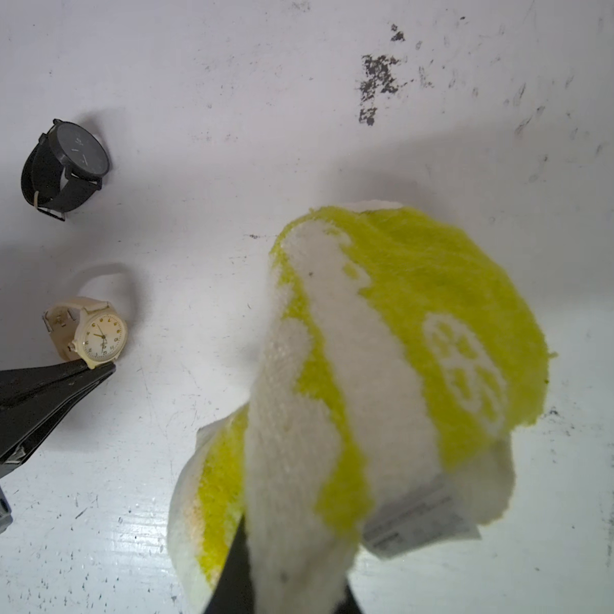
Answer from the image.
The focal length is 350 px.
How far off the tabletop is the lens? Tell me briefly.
The camera is at 0.230 m.

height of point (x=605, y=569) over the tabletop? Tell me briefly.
It's 0.000 m up.

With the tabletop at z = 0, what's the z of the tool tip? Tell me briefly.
The drop is 0.133 m.

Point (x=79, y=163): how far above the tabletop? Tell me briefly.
It's 0.029 m up.

